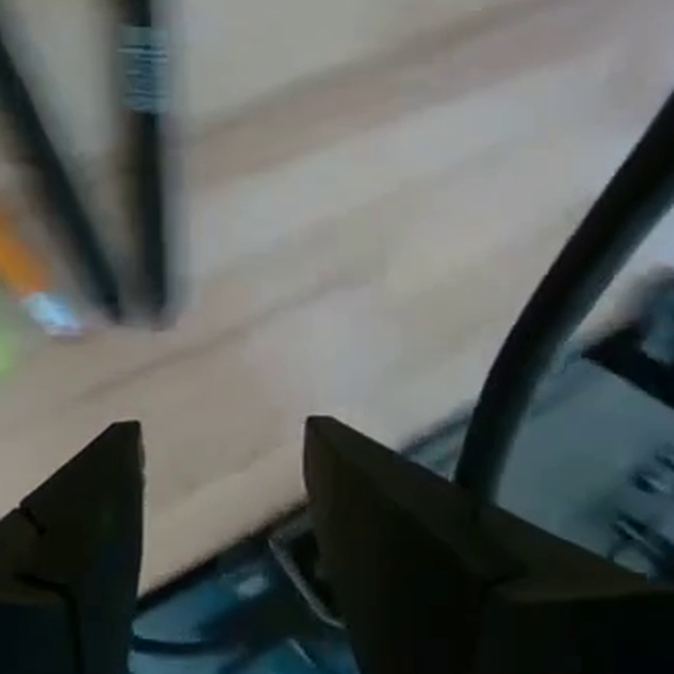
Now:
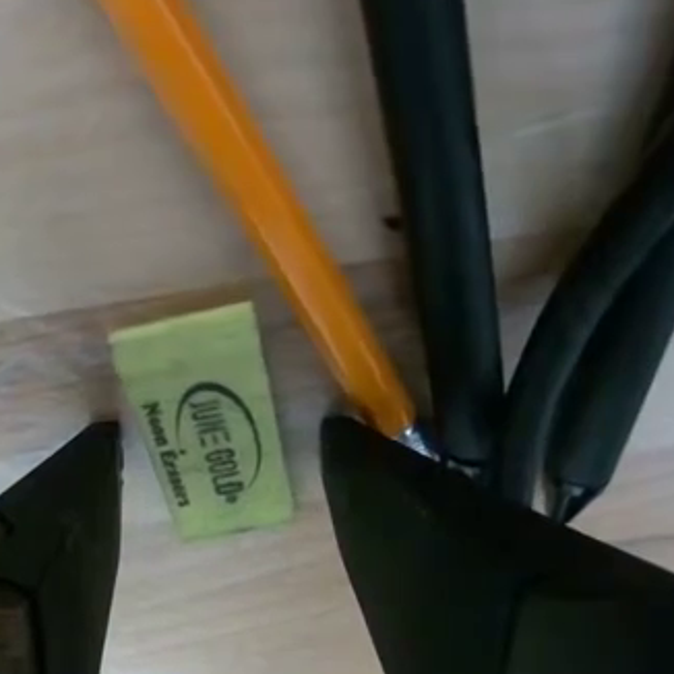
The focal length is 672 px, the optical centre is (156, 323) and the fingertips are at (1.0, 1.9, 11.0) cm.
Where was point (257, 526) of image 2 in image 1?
out of view
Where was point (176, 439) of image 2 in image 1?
out of view
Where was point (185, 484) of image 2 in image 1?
out of view
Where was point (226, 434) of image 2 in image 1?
out of view
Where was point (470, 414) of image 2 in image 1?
[89, 269]
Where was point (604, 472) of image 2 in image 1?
[184, 294]
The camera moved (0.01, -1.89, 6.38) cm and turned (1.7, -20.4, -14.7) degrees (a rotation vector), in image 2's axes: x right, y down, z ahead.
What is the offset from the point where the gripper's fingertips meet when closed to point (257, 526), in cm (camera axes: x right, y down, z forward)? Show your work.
Same point in image 1: out of view, so can't triangulate
Depth: about 10.9 cm
Right of the camera = (x - centre x) * depth / focal length = (257 - 156) * 10.9 / 672 = 1.6 cm
Down from the camera = (y - centre y) * depth / focal length = (526 - 323) * 10.9 / 672 = 3.3 cm
Offset = (right, down, depth) - fingertips = (1.6, 3.3, 10.9) - (1.0, 1.9, 11.0) = (0.6, 1.4, -0.1) cm
If I closed now, would that point be between the fingertips? maybe
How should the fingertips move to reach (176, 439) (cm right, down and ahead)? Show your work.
Same point in image 1: out of view, so can't triangulate
Depth: about 9.7 cm
Right of the camera = (x - centre x) * depth / focal length = (176 - 156) * 9.7 / 672 = 0.3 cm
Down from the camera = (y - centre y) * depth / focal length = (439 - 323) * 9.7 / 672 = 1.7 cm
Offset = (right, down, depth) - fingertips = (0.3, 1.7, 9.7) - (1.0, 1.9, 11.0) = (-0.7, -0.2, -1.3) cm
If I closed now, would that point be between the fingertips? yes
